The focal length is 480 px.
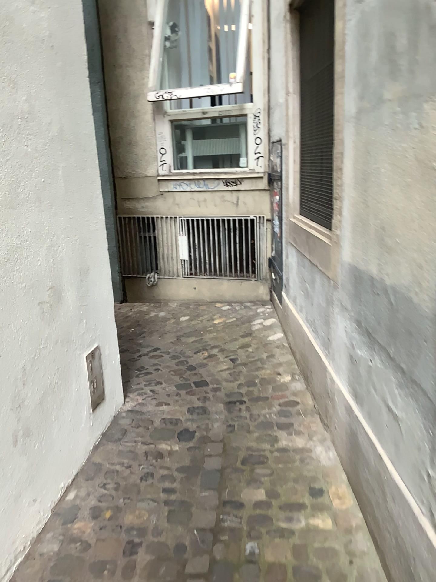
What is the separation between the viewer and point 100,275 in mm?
2514

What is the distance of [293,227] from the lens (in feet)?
10.4

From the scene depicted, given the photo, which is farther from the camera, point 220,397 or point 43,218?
point 220,397

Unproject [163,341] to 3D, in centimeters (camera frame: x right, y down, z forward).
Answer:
(-42, 44, 381)

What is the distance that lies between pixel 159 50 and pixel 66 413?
3352mm

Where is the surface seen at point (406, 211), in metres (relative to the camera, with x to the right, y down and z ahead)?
(0.53, -0.21, 1.36)

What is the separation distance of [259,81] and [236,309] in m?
1.94

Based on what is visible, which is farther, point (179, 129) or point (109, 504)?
point (179, 129)

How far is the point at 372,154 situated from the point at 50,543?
6.02 ft

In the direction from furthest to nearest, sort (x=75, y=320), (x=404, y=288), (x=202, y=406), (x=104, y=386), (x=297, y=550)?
(x=202, y=406) → (x=104, y=386) → (x=75, y=320) → (x=297, y=550) → (x=404, y=288)

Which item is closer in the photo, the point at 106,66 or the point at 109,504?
the point at 109,504

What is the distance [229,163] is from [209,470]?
3.23m

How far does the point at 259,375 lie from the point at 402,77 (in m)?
2.13

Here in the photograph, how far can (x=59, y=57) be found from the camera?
2.08 m

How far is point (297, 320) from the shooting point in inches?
122

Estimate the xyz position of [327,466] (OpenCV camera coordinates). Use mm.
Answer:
(498, 821, 2188)

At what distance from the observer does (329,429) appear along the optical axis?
7.74 ft

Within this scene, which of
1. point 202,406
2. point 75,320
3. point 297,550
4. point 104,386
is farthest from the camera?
point 202,406

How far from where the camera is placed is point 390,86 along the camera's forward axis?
1420mm

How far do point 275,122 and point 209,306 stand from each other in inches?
67.3

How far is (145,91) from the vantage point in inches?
169

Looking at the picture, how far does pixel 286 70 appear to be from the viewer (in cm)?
327

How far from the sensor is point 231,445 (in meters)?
2.40
